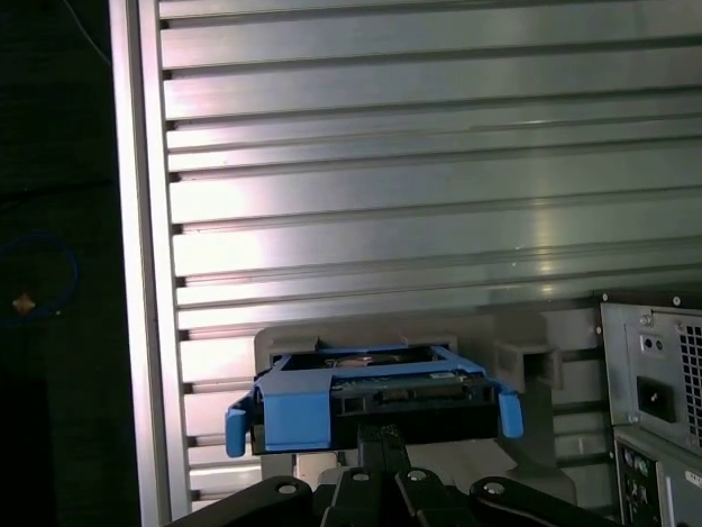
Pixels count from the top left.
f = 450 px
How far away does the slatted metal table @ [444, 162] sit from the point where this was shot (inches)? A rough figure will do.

13

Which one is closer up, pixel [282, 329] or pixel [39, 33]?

pixel [282, 329]

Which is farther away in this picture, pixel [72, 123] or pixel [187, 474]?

pixel [72, 123]

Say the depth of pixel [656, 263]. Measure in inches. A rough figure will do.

13

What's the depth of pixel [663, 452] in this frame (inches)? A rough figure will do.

11

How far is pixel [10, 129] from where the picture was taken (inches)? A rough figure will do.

45

